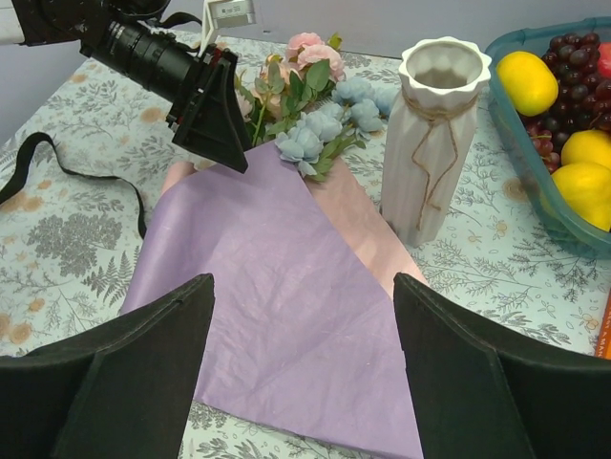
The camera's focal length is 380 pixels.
Which vertical edge of the frame is not the closest one to the vase, right or left? left
Before grasping, the arm should get the vase into the image centre. Should the camera yaw right or left? right
